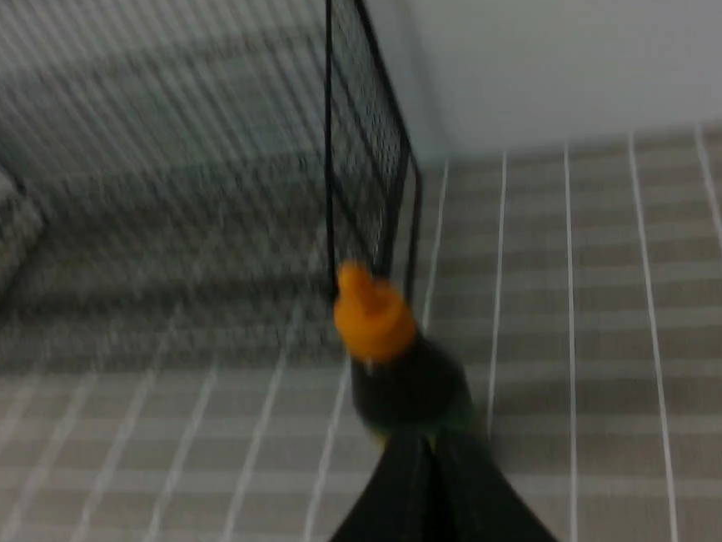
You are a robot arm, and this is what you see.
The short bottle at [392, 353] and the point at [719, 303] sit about 0.245 m from each other.
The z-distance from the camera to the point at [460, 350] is 0.487 m.
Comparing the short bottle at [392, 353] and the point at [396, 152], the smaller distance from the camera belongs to the short bottle at [392, 353].
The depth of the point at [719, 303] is 0.460 m.
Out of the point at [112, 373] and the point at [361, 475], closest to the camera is the point at [361, 475].
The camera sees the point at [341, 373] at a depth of 0.499 m.
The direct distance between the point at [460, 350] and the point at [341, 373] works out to 0.081 m.
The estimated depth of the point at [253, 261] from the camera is 0.590 m.
